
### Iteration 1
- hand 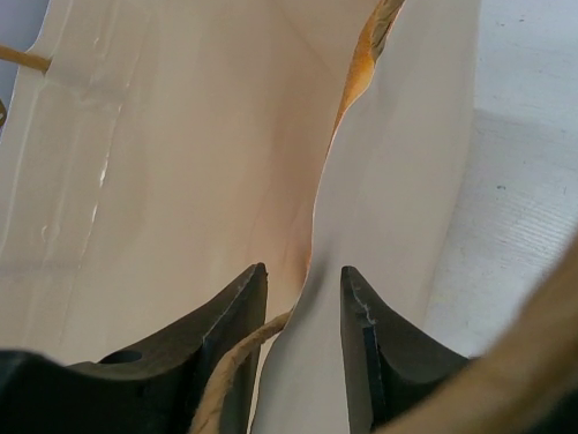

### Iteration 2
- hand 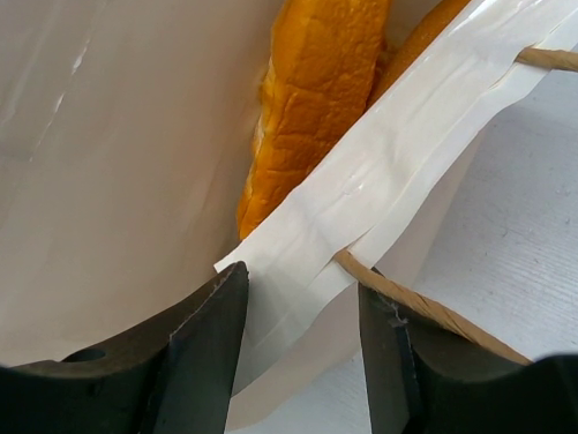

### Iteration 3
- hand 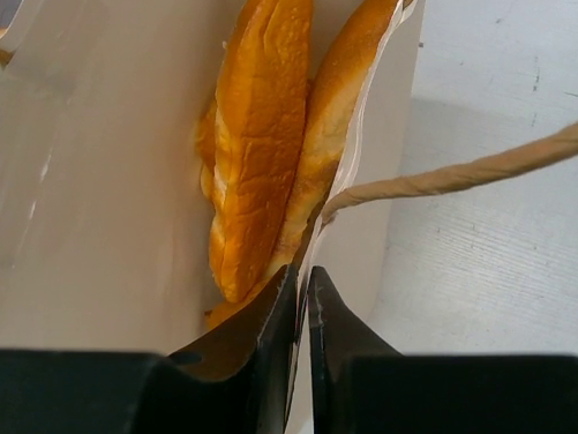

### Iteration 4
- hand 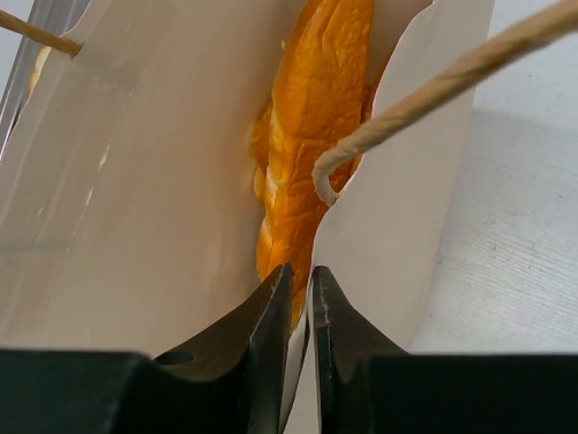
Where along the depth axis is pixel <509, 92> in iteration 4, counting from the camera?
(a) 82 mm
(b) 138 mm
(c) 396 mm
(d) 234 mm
c
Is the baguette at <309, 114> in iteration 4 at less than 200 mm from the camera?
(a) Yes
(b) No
b
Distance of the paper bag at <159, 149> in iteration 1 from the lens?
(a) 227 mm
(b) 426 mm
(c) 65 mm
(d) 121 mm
a
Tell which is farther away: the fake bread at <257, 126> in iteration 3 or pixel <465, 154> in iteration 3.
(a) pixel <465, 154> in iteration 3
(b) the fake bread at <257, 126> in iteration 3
a
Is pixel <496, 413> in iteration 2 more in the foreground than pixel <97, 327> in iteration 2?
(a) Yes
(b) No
a
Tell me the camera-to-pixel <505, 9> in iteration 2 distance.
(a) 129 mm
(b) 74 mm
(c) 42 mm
a
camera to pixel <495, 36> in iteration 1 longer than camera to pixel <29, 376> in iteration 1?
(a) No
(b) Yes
b
